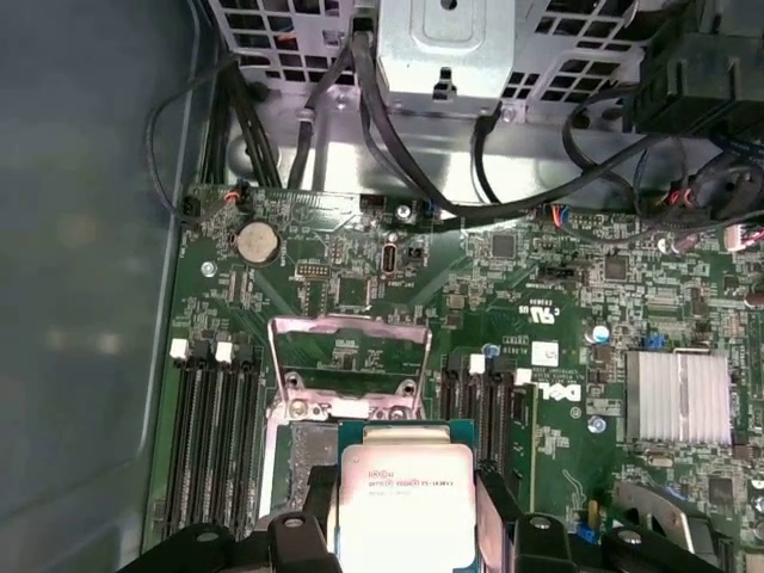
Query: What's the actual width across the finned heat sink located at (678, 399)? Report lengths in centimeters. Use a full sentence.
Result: Edge to edge, the finned heat sink located at (678, 399) spans 4.7 centimeters.
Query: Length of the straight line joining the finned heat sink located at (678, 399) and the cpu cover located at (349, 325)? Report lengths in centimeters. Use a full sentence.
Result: Going straight from the finned heat sink located at (678, 399) to the cpu cover located at (349, 325) covers 15.9 centimeters.
